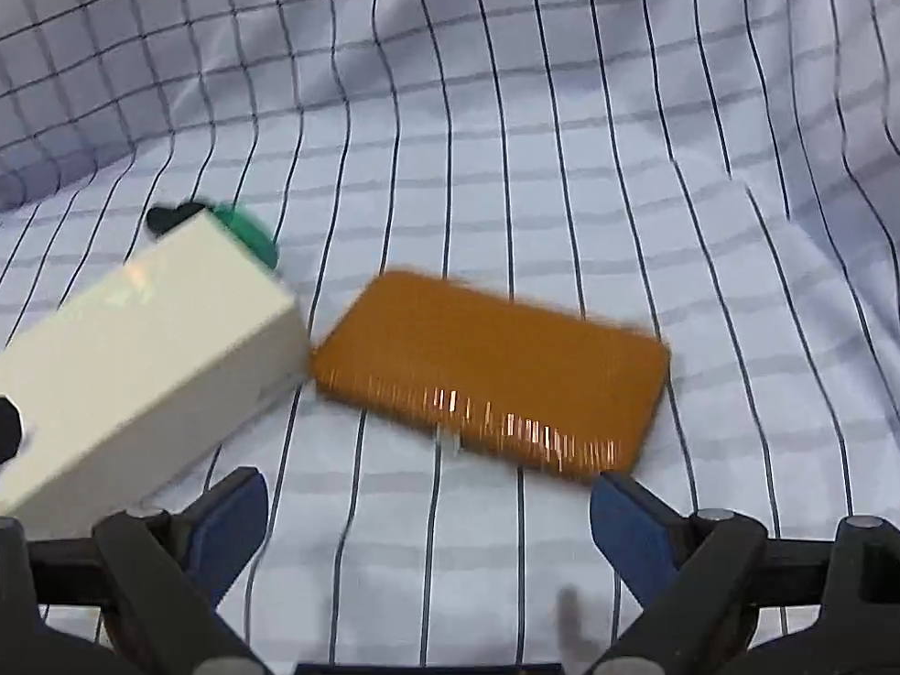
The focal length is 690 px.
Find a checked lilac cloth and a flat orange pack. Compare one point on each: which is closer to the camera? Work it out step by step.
Checked lilac cloth: pixel (599, 31), depth ~ 37.5 cm
Flat orange pack: pixel (489, 379), depth ~ 27.9 cm
Comparison: 27.9 < 37.5
Closer: flat orange pack
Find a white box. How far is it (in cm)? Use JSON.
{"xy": [131, 379], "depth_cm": 25.9}
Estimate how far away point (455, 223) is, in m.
0.376
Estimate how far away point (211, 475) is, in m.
0.282
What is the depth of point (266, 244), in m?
0.345
